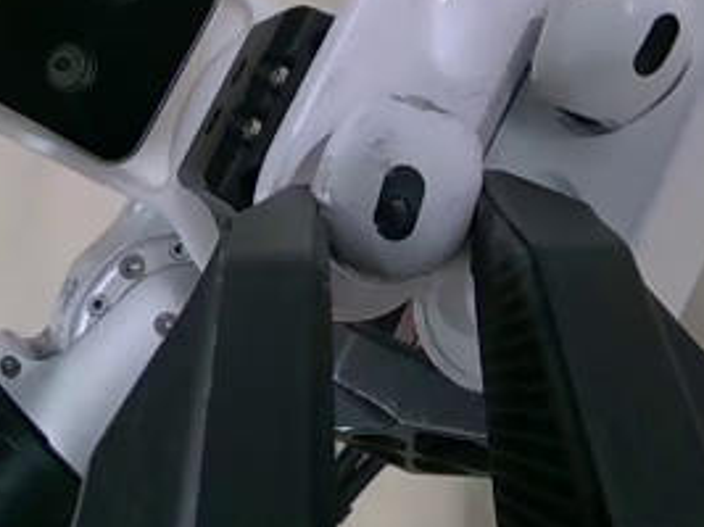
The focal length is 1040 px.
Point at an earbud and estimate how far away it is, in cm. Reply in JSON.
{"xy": [613, 54], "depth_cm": 11.7}
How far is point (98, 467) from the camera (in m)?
0.064
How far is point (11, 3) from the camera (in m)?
0.170
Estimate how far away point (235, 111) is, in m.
0.178
